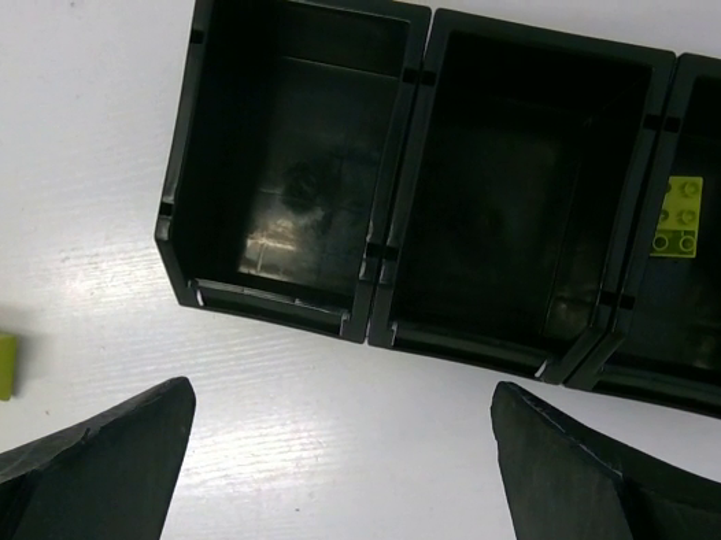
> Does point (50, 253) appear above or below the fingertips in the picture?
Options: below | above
above
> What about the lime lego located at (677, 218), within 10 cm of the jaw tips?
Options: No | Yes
No
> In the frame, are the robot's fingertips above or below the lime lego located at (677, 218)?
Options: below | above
below
